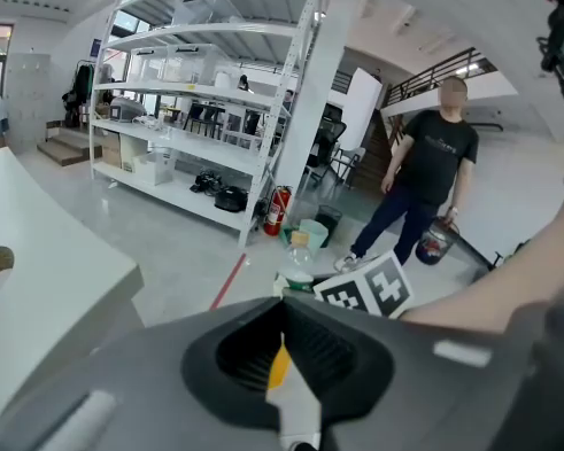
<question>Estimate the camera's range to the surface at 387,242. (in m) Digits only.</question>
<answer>1.71</answer>
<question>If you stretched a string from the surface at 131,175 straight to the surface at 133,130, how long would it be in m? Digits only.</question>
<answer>0.44</answer>
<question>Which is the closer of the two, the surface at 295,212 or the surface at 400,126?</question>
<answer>surface at 295,212</answer>
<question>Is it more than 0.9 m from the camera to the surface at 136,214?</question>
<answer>yes</answer>
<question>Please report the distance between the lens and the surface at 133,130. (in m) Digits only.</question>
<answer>1.03</answer>
